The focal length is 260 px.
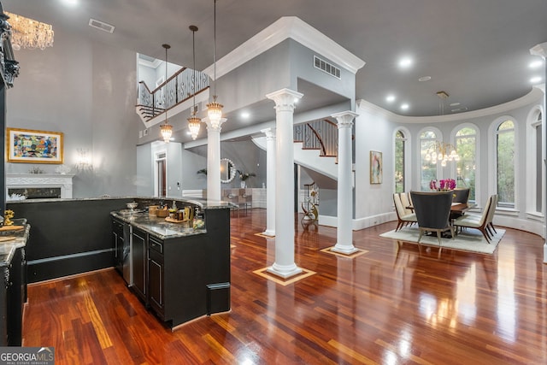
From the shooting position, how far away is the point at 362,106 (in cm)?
704

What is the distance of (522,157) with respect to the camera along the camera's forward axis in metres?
6.87

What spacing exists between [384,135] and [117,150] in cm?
820

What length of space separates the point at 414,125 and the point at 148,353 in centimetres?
948

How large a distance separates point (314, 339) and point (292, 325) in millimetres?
288

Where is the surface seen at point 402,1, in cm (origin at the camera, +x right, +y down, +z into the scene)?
(146, -206, 298)

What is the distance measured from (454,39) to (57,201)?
6.12 metres

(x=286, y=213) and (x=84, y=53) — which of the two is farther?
(x=84, y=53)

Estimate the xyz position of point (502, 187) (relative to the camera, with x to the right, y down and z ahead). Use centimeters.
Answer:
(666, 15, 764)

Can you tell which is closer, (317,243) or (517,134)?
(317,243)

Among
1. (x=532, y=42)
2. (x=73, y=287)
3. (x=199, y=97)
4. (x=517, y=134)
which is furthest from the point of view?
(x=517, y=134)

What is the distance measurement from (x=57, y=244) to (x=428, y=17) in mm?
5790

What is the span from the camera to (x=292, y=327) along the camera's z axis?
2.43 m

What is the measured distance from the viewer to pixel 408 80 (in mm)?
5441

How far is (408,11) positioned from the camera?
318cm

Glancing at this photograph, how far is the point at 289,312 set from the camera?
2725 mm

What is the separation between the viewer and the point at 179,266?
247 centimetres

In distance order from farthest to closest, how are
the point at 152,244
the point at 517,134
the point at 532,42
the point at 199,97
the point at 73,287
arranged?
1. the point at 517,134
2. the point at 199,97
3. the point at 532,42
4. the point at 73,287
5. the point at 152,244

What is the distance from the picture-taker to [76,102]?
708 cm

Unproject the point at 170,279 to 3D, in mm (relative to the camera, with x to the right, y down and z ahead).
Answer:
(-947, 888, 2410)

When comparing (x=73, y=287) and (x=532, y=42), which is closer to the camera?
(x=73, y=287)

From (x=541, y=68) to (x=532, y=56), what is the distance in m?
0.78

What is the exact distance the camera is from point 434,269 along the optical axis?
13.2ft
